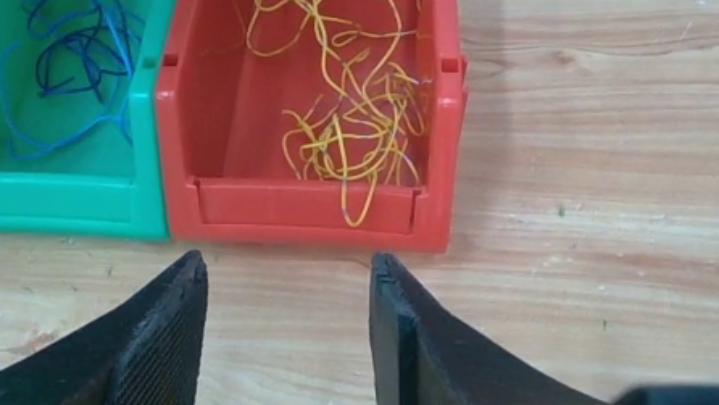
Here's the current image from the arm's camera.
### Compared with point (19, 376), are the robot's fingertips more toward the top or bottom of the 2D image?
top

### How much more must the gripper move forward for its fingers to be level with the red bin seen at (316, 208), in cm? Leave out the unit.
10

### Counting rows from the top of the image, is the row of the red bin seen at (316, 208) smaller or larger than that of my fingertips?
smaller

